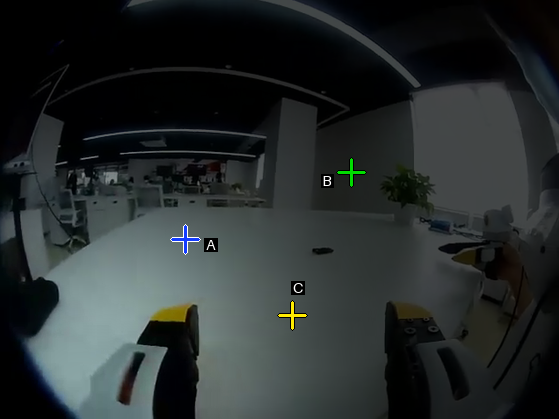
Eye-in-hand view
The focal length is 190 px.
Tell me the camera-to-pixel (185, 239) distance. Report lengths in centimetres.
36.1 cm
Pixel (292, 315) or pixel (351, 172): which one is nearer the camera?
pixel (292, 315)
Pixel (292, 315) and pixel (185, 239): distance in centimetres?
29.8 cm
